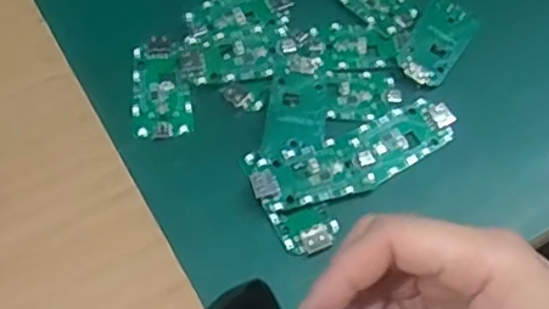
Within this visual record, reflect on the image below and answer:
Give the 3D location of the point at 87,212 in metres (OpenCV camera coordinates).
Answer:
(-0.093, 0.029, 0.338)

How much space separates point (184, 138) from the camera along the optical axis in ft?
1.172

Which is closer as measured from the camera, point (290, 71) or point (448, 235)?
point (448, 235)

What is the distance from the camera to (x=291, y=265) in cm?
32.8

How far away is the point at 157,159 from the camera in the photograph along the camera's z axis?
13.95 inches

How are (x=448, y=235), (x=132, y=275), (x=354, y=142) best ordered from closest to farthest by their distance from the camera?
1. (x=448, y=235)
2. (x=132, y=275)
3. (x=354, y=142)

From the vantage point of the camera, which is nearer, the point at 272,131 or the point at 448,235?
the point at 448,235

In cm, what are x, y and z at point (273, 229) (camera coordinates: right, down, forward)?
(-0.1, 3.7, 33.8)

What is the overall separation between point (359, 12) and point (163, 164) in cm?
15.0

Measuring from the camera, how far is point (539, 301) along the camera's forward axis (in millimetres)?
218

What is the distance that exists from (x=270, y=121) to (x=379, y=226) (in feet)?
0.453

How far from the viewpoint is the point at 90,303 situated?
318mm

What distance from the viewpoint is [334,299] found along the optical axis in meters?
0.240

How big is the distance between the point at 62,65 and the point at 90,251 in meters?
0.108

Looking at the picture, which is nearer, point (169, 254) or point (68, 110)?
point (169, 254)

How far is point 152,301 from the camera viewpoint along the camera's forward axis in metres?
0.316

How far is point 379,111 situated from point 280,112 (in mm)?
55

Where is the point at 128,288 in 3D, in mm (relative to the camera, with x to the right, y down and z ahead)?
(-69, 63, 320)

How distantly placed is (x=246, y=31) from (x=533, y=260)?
21.6 cm

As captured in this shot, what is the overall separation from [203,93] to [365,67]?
0.094m

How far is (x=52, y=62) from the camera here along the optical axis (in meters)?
0.371

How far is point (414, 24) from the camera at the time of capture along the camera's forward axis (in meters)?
0.399

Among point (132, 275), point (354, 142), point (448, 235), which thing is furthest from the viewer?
point (354, 142)
